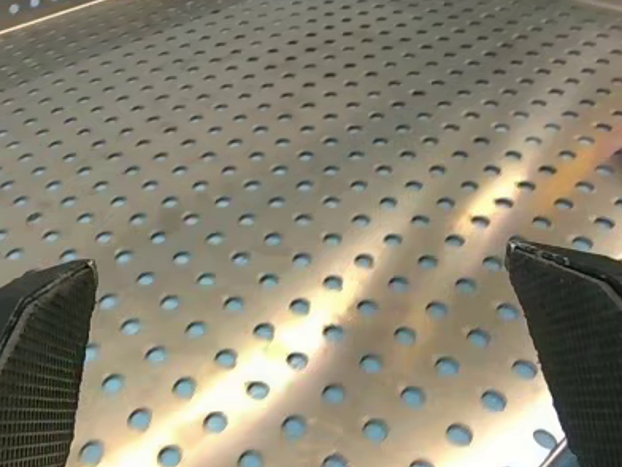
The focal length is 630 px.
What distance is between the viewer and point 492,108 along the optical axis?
30.4 centimetres

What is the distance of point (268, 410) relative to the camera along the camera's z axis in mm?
181

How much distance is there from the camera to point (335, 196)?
255 millimetres

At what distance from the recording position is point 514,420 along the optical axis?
0.178 meters

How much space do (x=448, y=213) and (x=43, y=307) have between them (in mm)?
188

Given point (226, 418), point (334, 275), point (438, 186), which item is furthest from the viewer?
point (438, 186)

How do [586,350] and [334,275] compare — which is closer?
[586,350]

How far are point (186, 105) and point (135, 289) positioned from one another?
0.130 metres

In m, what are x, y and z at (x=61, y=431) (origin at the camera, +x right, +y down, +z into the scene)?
(-0.034, 0.027, 0.085)

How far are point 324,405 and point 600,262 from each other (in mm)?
107

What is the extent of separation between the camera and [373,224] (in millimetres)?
242

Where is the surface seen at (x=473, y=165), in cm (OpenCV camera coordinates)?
(6.7, -2.8, 27.0)

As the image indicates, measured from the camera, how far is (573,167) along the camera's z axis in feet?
0.877

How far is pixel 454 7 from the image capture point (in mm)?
400

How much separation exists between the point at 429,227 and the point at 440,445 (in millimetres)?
89

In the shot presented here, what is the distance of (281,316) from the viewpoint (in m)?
0.207

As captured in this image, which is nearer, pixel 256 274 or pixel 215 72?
pixel 256 274

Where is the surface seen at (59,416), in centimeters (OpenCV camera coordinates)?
(-3.4, 2.5, 8.4)

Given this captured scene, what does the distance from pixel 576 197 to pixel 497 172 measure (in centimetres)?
3.2

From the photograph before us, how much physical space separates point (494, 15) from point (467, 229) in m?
0.204

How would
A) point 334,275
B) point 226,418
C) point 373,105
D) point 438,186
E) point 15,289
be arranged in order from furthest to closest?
1. point 373,105
2. point 438,186
3. point 334,275
4. point 226,418
5. point 15,289

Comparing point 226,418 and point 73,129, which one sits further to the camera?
point 73,129

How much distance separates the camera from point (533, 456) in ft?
0.558
